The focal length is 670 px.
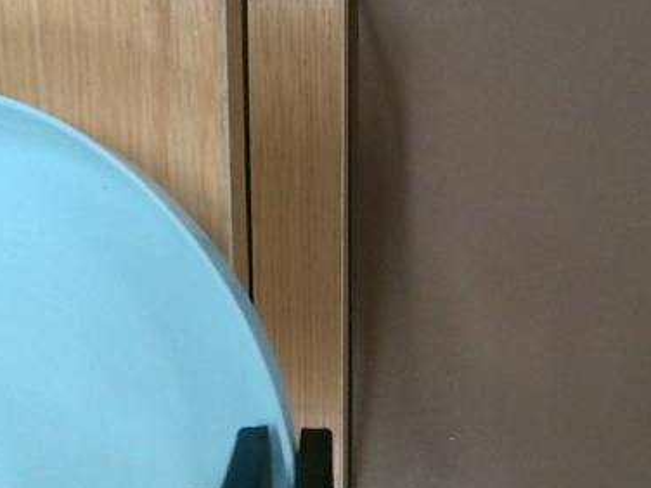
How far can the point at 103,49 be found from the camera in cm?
17.2

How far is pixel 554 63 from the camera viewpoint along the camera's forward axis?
0.29m

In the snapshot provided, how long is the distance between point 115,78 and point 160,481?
0.11m

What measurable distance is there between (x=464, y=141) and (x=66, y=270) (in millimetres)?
196

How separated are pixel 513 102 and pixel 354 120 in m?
0.07

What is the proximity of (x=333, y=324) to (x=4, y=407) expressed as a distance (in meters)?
0.17

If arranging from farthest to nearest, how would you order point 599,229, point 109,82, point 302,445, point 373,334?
point 373,334 > point 599,229 > point 109,82 > point 302,445

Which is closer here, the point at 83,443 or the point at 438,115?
the point at 83,443

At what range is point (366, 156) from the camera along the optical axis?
319 millimetres

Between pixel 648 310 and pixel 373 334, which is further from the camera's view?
pixel 373 334

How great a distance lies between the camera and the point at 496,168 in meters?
0.31

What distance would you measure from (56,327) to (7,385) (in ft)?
0.09

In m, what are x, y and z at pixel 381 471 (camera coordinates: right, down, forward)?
(0.030, 0.120, 0.357)

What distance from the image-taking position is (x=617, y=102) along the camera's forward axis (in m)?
0.29

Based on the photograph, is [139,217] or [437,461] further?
[437,461]

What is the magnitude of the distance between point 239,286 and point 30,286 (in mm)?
65

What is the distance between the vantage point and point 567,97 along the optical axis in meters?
0.29

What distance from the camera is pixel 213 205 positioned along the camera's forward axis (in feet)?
0.57

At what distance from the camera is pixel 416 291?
32.9 cm

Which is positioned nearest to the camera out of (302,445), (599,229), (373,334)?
(302,445)

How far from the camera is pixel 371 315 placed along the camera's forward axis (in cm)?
33.8

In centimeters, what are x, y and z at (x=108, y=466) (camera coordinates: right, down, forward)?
(-5.9, 6.0, 18.4)

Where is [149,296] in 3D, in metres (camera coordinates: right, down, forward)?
(-0.043, 0.013, 0.164)
